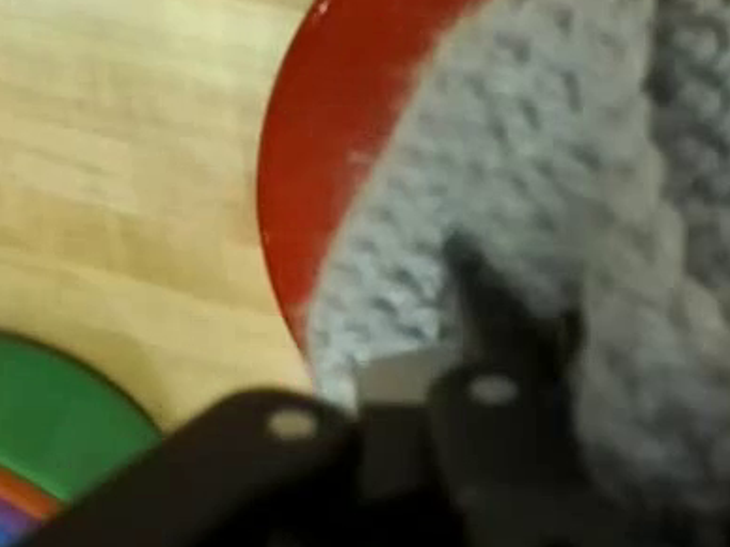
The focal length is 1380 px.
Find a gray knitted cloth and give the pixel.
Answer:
[587, 128]

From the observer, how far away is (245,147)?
332mm

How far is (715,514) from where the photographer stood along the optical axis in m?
0.122

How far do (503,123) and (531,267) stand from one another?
15 millimetres

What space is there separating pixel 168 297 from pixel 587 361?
0.885 ft

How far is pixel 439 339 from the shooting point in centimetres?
15.5

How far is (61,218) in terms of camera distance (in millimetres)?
375

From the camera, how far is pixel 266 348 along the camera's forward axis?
388 mm

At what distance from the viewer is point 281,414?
0.119 meters

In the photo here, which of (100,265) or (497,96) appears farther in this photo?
(100,265)

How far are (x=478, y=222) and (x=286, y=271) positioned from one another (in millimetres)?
174

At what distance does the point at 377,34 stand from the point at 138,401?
200mm

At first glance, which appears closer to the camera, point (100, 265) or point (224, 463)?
point (224, 463)

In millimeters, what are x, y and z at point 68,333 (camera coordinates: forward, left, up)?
(413, 89, -18)

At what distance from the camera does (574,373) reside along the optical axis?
128 millimetres

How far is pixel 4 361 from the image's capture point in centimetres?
40.7

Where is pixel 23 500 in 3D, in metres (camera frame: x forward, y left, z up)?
(0.376, 0.093, -0.062)

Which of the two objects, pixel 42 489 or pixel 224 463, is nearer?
pixel 224 463
